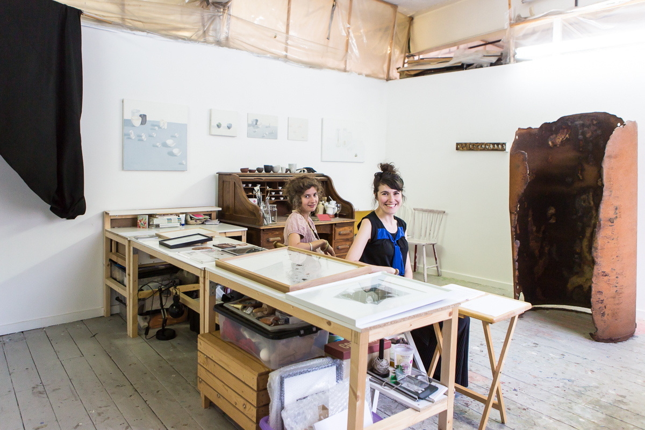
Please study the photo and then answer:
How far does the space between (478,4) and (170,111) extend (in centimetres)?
395

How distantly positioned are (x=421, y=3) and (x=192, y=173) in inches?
151

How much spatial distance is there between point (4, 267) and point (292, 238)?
2.40 m

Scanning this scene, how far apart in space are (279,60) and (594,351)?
414 centimetres

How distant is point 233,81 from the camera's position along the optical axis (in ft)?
15.1

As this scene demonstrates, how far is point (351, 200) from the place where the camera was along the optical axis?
19.5ft

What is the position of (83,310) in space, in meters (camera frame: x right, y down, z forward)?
(-2.13, 0.85, 3.91)

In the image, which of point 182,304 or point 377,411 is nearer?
point 377,411

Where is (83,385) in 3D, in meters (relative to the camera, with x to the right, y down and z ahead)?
(-1.48, 1.06, 2.73)

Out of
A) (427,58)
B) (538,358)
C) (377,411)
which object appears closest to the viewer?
(377,411)

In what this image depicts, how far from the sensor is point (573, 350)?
348 cm

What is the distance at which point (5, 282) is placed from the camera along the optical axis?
3.53 meters

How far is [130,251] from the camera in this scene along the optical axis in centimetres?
337

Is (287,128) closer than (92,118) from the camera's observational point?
No

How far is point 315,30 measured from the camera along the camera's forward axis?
532cm

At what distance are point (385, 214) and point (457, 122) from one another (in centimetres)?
313

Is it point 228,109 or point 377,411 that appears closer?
point 377,411

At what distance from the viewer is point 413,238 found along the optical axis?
570 cm

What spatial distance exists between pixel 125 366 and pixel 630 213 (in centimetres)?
410

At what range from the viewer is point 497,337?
12.1ft

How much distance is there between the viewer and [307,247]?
2.91m

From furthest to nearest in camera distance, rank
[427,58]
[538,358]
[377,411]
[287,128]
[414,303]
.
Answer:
[427,58] → [287,128] → [538,358] → [377,411] → [414,303]

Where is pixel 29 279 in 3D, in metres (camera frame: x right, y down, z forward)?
(-2.42, 0.53, 3.63)
